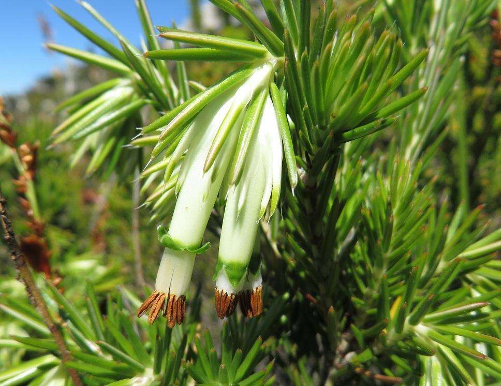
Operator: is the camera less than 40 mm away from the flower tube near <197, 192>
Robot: nope
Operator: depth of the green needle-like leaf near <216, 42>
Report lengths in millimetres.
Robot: 51 mm
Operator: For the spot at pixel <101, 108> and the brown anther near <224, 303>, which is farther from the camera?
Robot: the spot at pixel <101, 108>
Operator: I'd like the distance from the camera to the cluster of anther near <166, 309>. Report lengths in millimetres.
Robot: 55 mm
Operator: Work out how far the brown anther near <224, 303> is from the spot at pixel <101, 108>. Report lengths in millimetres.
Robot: 40 mm
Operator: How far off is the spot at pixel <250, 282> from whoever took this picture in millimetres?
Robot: 56 mm
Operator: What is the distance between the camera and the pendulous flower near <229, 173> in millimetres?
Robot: 55 mm
